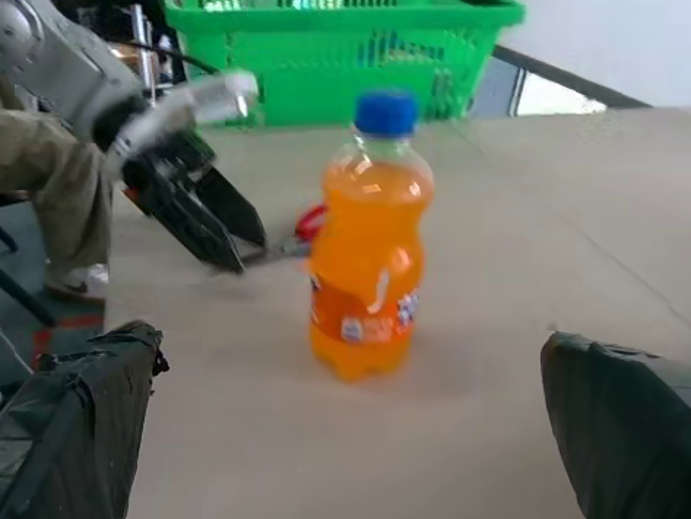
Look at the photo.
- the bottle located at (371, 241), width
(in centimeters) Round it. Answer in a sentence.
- Width-wise, the bottle located at (371, 241) comes in at 5 cm.
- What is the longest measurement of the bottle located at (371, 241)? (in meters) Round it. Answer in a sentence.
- End to end, the bottle located at (371, 241) spans about 0.15 m.
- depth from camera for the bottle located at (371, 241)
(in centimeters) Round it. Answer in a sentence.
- The bottle located at (371, 241) appears at a camera distance of 29 cm.
